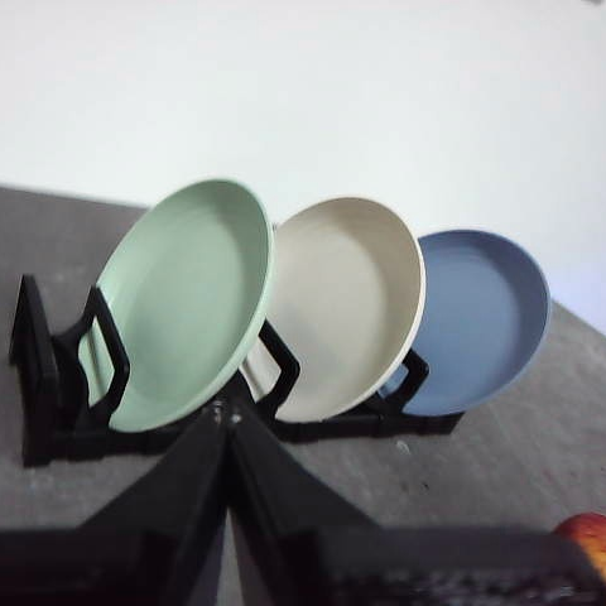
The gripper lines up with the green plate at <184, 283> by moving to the left.
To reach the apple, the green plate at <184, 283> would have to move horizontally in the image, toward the right.
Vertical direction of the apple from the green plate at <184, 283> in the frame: down
